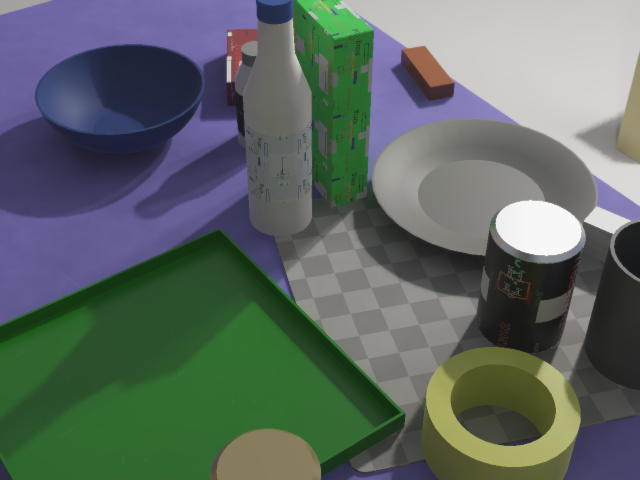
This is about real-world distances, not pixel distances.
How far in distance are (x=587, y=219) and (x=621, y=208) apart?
0.090 metres

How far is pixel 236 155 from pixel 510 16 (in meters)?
2.325

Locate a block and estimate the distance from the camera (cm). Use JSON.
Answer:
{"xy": [427, 73], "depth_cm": 111.5}

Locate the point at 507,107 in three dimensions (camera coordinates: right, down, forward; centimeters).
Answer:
(52.6, -37.2, 275.3)

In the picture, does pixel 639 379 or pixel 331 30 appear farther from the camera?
pixel 331 30

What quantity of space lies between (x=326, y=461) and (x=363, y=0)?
2.694 meters

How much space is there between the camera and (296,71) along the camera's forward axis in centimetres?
83.1

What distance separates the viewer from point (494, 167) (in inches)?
39.41

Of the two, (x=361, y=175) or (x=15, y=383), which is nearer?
(x=15, y=383)

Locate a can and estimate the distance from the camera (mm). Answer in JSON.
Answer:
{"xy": [529, 275], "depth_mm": 751}

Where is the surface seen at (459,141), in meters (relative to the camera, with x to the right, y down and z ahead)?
(0.145, -0.102, 1.020)

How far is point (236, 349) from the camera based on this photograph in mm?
812

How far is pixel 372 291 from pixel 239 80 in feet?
0.884

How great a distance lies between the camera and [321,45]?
0.864m

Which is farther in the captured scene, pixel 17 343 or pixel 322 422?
pixel 17 343

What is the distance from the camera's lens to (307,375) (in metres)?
0.791

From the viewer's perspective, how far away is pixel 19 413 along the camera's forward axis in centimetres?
76.1

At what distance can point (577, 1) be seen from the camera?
3231 millimetres

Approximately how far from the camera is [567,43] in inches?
119.03
